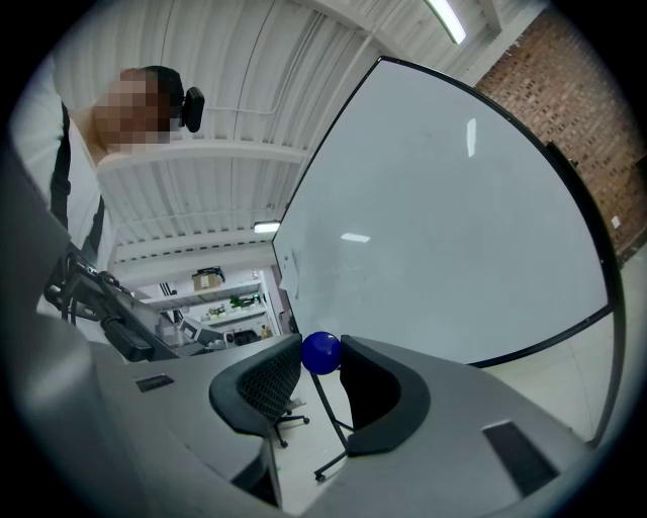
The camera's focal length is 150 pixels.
Operator: Now find how far the blue magnet at (321, 352) is from the spot at (336, 293). Use metres. Round it. Format: JSON
Robot: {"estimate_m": 0.5}
Operator: What depth does the camera see the blue magnet at (321, 352) at in metres? Round it. Format: JSON
Robot: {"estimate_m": 0.1}
Operator: At what distance from the camera does the spot at (263, 305) appear in metres? Round it. Format: JSON
Robot: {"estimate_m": 2.3}
Operator: How distant is the spot at (200, 251) from the spot at (223, 255) in metres? Round it. Format: JSON
Robot: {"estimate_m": 0.5}
Operator: What is the distance between the camera and the spot at (307, 170) in metres? Round it. Format: JSON
Robot: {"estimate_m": 0.7}
Operator: Tell me how far into the scene the spot at (336, 293) sits, measured from the camera. Use metres. Round it. Format: JSON
Robot: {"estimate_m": 0.6}
